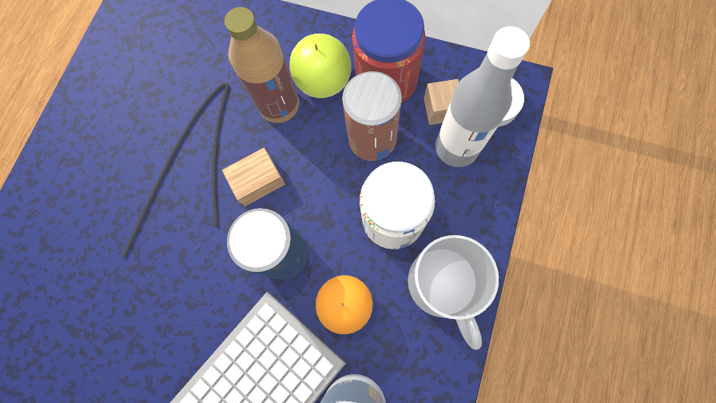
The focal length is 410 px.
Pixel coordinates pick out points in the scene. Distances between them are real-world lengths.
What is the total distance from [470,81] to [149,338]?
0.485 metres

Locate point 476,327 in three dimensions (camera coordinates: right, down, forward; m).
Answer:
(0.124, 0.131, 0.433)

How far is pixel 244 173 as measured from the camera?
0.536 meters

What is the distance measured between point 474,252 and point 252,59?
1.072ft

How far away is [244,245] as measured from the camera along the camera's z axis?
42.3 centimetres

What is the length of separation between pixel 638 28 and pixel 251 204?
4.477 feet

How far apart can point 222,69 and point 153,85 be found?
0.343ft

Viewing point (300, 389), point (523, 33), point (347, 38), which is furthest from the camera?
point (347, 38)

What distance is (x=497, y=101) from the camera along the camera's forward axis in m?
0.405

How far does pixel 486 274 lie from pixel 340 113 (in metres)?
0.294

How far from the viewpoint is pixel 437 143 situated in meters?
0.554

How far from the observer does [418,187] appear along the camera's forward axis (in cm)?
43.3

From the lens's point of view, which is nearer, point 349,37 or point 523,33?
point 523,33

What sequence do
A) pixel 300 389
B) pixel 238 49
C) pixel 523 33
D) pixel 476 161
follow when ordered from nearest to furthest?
pixel 523 33 < pixel 238 49 < pixel 300 389 < pixel 476 161

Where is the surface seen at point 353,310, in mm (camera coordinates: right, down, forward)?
(-5, 121, 462)

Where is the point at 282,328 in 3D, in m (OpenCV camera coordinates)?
(-0.092, 0.154, 0.505)

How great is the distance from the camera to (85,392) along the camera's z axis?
509 mm

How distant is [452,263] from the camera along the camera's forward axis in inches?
20.72

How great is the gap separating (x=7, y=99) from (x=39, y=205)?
3.465ft

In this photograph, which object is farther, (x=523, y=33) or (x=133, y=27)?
(x=133, y=27)

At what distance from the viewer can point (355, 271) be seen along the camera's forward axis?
0.533 meters

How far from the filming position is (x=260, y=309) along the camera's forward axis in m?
0.512
